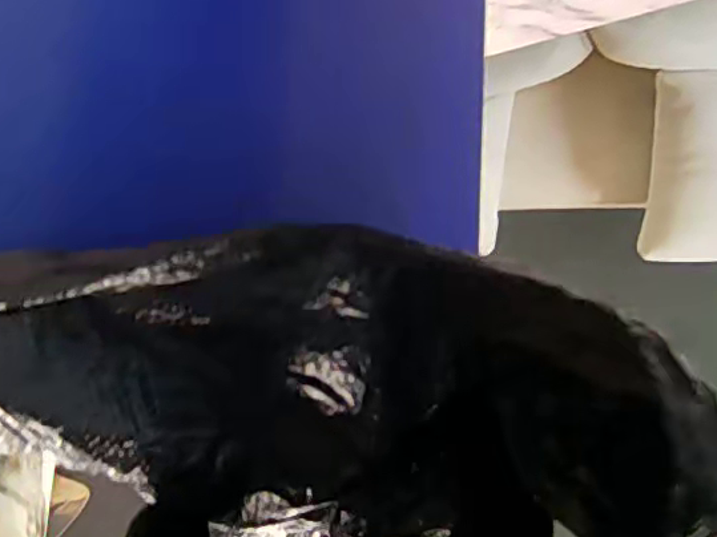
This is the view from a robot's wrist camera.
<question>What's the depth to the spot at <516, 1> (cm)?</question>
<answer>approximately 47.1 cm</answer>
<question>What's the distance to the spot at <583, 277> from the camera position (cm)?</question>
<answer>approximately 60.6 cm</answer>
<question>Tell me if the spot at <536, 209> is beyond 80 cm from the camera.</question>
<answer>no</answer>
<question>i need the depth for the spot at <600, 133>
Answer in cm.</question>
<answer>approximately 61.6 cm</answer>
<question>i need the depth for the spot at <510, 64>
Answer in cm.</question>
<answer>approximately 65.4 cm</answer>
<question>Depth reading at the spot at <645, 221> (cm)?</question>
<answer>approximately 57.8 cm</answer>
